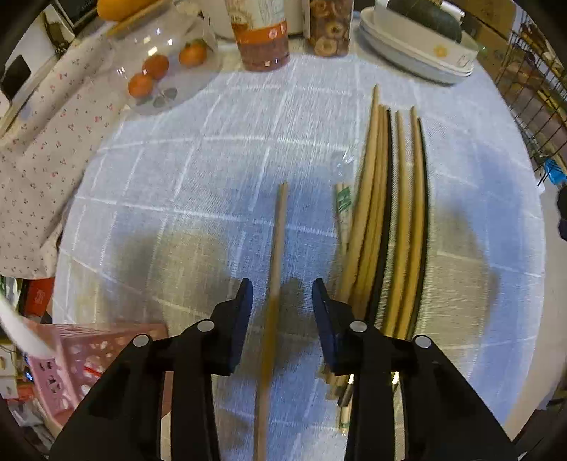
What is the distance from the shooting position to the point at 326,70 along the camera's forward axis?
0.191 m

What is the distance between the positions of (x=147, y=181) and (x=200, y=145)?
0.200 feet

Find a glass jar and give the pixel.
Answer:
(163, 67)

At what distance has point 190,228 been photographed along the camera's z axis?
6.20 inches

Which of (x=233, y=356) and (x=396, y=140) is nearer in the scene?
(x=233, y=356)

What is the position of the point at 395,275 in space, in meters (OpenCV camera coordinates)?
(0.077, 0.030, 0.134)

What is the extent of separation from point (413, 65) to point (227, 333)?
0.305m

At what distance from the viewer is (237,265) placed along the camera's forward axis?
14.8 cm

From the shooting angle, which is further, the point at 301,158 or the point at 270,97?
the point at 270,97

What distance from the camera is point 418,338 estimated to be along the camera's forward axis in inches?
2.64

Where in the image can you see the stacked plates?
[418, 60]

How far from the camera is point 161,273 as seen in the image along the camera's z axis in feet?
0.492

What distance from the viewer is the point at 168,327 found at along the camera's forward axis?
0.139 m

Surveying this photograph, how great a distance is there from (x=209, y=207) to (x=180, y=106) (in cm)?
14.0

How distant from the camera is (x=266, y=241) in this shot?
150mm

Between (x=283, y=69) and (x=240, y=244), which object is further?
(x=283, y=69)

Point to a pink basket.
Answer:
[85,365]

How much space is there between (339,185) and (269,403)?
16.9cm

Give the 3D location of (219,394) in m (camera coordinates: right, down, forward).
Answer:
(-0.048, 0.121, 0.124)

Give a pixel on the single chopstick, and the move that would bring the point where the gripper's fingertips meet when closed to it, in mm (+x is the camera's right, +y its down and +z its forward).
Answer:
[278,248], offset (-3, -24, 18)

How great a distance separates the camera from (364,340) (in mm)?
70
